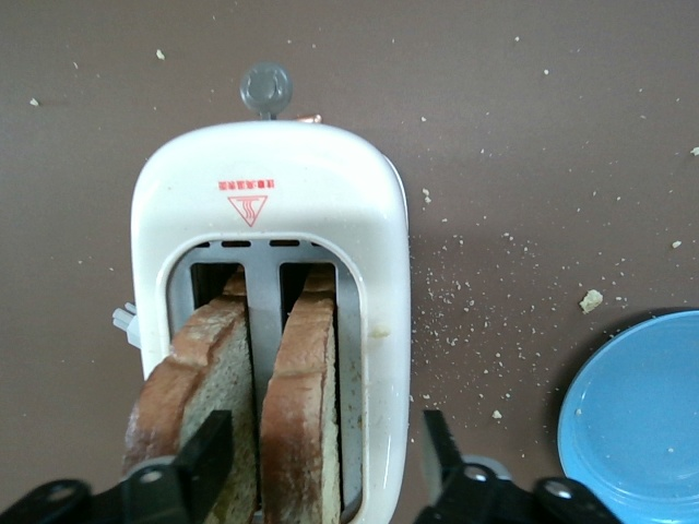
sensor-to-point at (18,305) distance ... 38.0 cm
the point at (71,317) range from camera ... 37.8 cm
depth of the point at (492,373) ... 35.5 cm
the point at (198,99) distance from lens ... 33.1 cm
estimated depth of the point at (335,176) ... 17.4 cm
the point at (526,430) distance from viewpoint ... 36.2 cm
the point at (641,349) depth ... 32.9 cm
